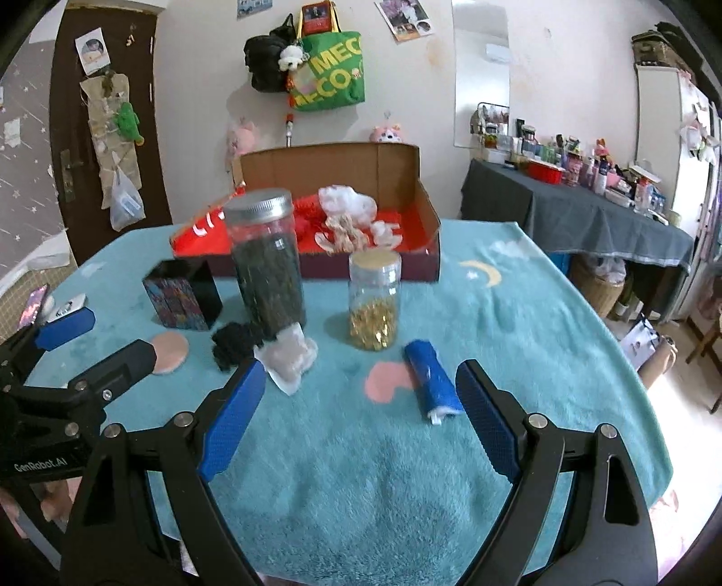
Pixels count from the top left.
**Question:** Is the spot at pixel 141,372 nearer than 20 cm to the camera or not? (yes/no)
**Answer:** Yes

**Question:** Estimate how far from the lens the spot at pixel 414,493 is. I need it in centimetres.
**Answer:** Roughly 13 cm

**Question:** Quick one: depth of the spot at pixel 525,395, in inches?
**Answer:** Roughly 7 in

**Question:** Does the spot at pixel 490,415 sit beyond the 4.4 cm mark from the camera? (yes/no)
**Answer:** Yes

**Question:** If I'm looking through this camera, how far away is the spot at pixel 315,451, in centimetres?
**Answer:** Roughly 16 cm

